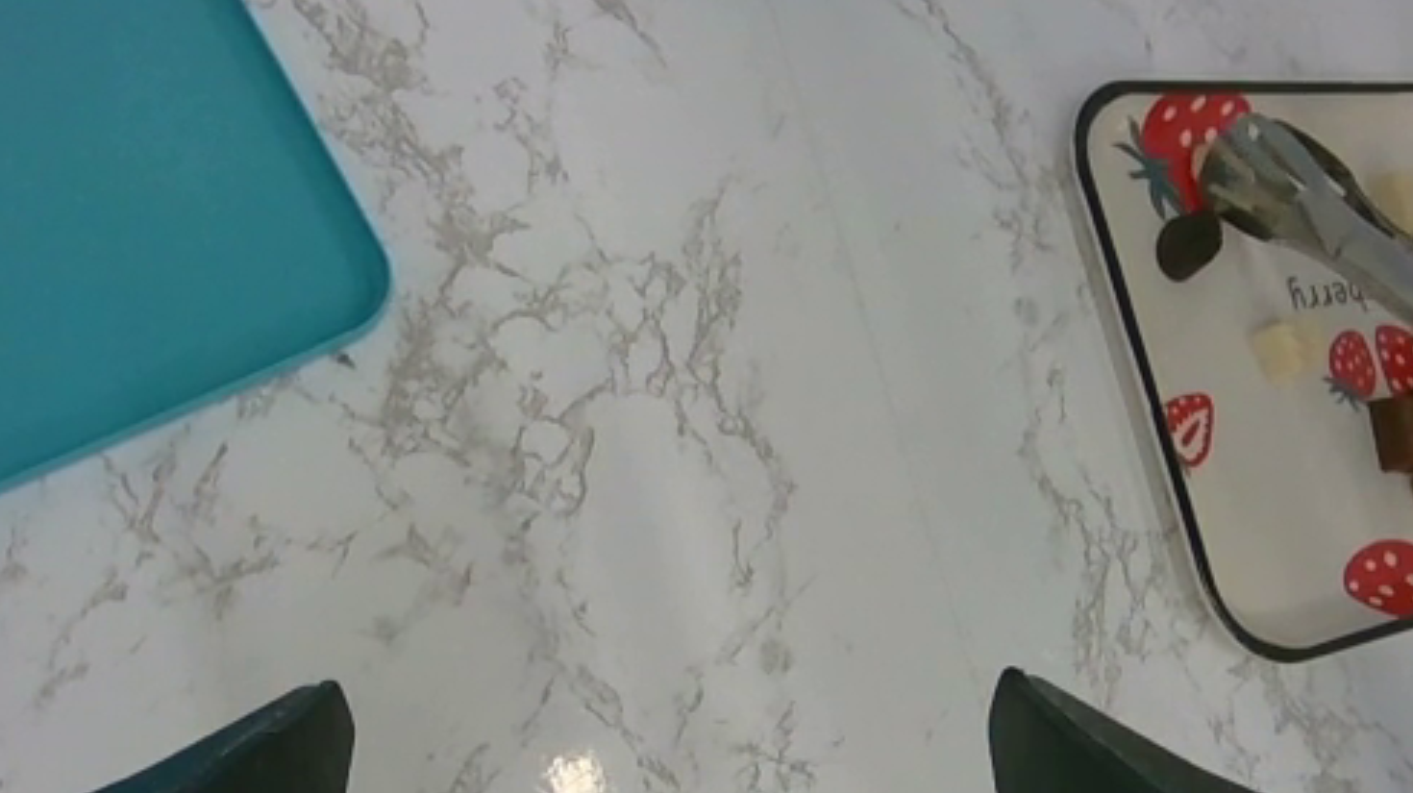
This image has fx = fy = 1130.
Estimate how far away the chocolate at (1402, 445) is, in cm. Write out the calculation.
Real span ~ 3.4 cm
Endpoints: (1397, 400), (1406, 471)
Apparent span = sqrt((1406 - 1397)**2 + (471 - 400)**2) = 72 px
Distance from the camera = focal length * real span / apparent span = 1130 * 3.4 / 72 = 53.4 cm
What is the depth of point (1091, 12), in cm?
52.6
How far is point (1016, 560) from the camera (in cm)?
44.6
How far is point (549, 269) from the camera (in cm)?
39.6
